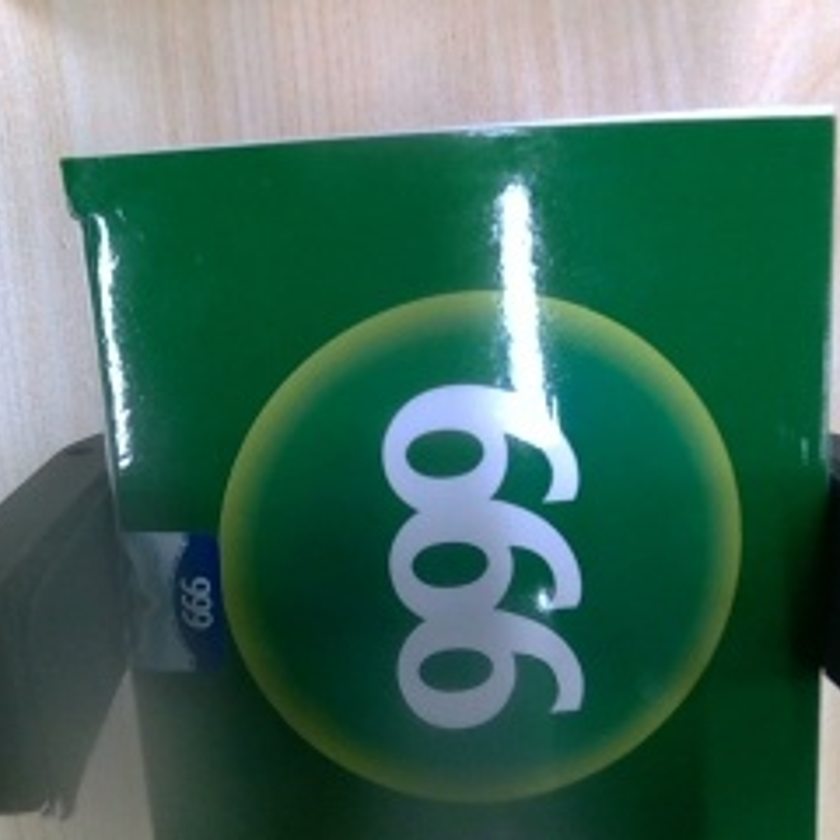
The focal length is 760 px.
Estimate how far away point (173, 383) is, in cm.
7.8
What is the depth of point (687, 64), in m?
0.142
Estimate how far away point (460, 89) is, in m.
0.143
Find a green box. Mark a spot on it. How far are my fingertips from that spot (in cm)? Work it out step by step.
Where the fingertips would meet: pixel (450, 463), depth ≈ 11.2 cm
Green box: pixel (467, 337), depth ≈ 7.5 cm
Ahead = object depth - fingertip depth = 7.5 - 11.2 = -3.7 cm
Right of the fingertips ≈ -0.1 cm
Down from the fingertips ≈ -1.5 cm
Straight-line distance = sqrt(ahead^2 + right^2 + down^2) = sqrt((-3.7)^2 + (-0.1)^2 + (-1.5)^2) = 4.0 cm
